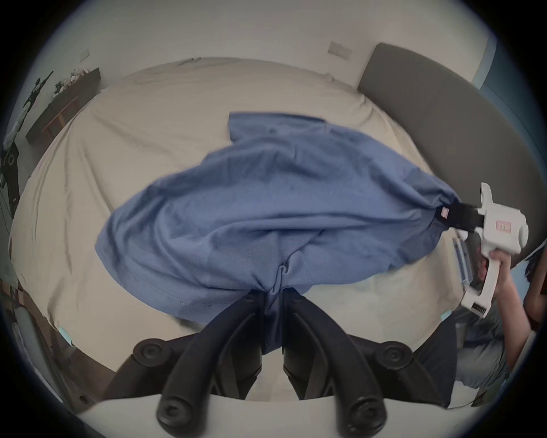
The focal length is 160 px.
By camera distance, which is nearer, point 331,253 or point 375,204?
point 331,253

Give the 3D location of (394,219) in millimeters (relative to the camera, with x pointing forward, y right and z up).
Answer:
(206, 187, 0)

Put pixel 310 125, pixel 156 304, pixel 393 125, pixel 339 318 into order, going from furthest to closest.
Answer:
pixel 393 125 > pixel 310 125 > pixel 339 318 > pixel 156 304

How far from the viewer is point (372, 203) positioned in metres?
0.209

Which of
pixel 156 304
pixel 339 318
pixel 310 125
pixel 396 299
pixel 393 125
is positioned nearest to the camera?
pixel 156 304

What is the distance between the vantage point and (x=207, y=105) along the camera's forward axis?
0.328 m

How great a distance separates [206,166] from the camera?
7.32 inches

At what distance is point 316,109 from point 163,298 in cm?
57.8

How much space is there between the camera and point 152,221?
167mm

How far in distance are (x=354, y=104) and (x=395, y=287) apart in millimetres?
780

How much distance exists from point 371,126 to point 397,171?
1.181ft

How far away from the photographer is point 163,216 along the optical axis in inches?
6.55

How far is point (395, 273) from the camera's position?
21.0 cm

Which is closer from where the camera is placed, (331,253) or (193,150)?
(331,253)

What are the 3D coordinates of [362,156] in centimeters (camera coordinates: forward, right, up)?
(23.2, 14.8, 10.6)

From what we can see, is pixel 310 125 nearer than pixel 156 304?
No

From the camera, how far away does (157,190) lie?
0.567ft

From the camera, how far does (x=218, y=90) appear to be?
38.6cm

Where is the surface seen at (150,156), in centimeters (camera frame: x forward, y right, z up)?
(22.2, -22.0, 11.3)

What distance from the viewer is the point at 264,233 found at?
172 mm

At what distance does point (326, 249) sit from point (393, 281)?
0.155 metres

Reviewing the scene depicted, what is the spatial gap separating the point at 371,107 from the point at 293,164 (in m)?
0.907

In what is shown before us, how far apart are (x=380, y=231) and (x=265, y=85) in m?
0.607
